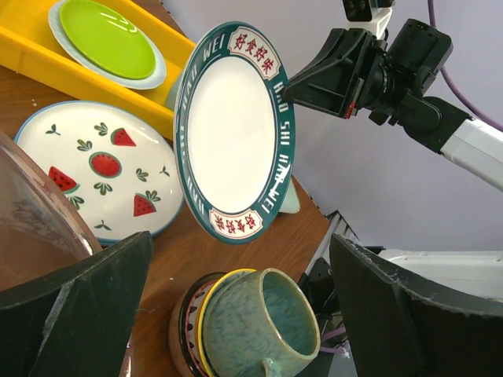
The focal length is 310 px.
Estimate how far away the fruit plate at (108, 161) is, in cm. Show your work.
Real size ≈ 20.5 cm
Opposite edges: (58, 103), (163, 228)
Apparent size = √((163 - 58)² + (228 - 103)²) = 163 px
Depth = focal length × real size / apparent size = 310 × 20.5 / 163 = 39.0 cm
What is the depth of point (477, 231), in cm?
68.4
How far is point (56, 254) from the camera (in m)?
0.33
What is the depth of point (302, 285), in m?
0.56
